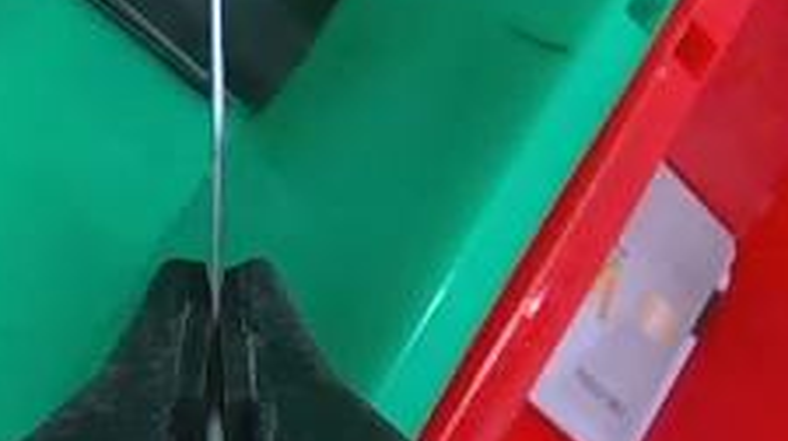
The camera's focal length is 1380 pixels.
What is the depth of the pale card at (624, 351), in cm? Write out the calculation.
True size ≈ 5.9 cm
Opposite edges: (574, 440), (707, 205)
Apparent size = sqrt((707 - 574)^2 + (440 - 205)^2) = 270 px
Depth = focal length * true size / apparent size = 1380 * 5.9 / 270 = 30.2 cm
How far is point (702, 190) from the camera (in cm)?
29.3
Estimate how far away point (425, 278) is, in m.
0.189
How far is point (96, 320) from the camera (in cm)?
24.3
